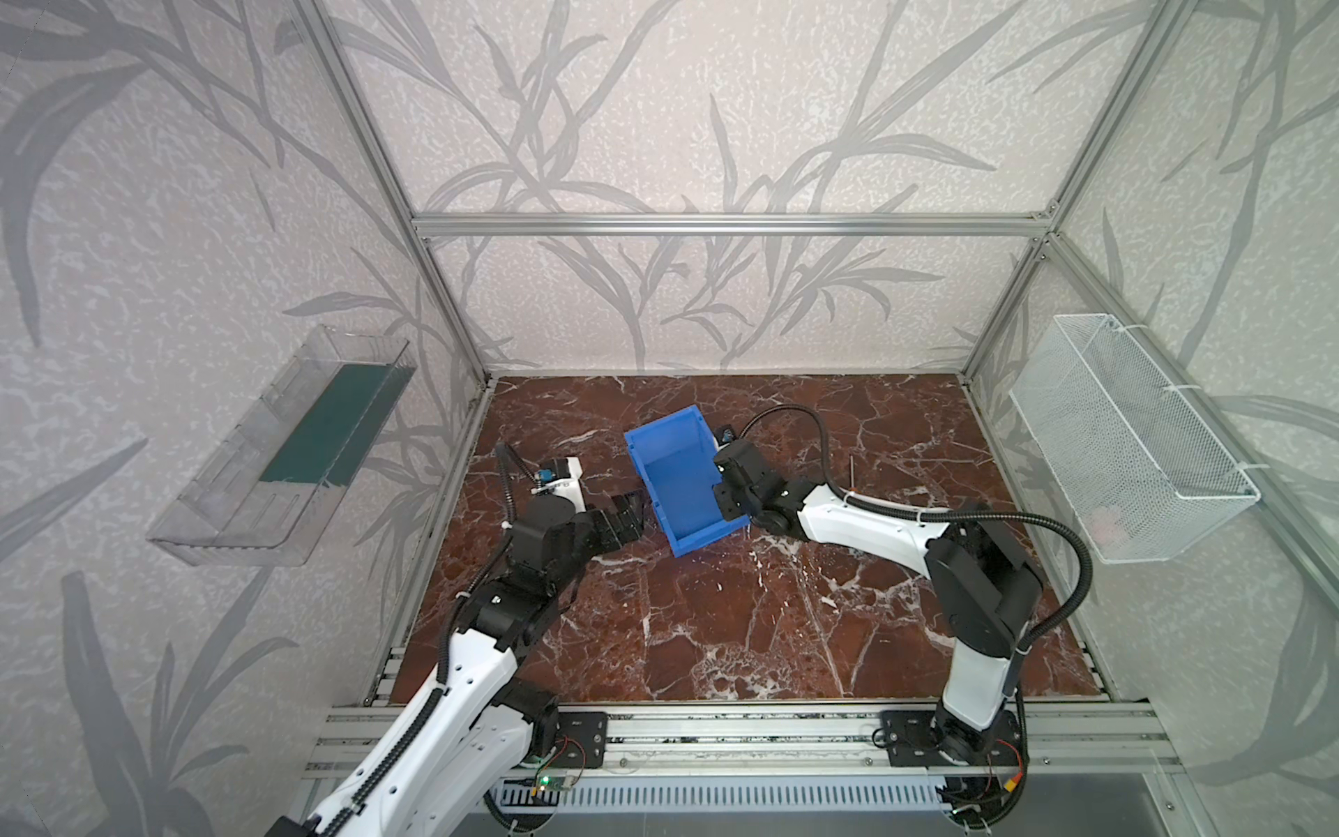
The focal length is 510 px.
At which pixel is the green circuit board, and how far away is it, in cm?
(556, 782), 71.5 cm
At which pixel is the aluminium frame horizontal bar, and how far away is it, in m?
(1003, 224), 0.956 m
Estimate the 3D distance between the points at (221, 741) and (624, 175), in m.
0.974
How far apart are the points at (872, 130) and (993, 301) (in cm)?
49.5
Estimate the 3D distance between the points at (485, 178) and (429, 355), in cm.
37.7
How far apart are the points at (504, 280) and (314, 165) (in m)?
0.367
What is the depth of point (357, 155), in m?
0.837
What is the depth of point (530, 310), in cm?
113.6
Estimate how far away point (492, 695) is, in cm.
52.1
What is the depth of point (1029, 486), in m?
1.080
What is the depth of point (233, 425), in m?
0.623
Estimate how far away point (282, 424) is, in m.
0.694
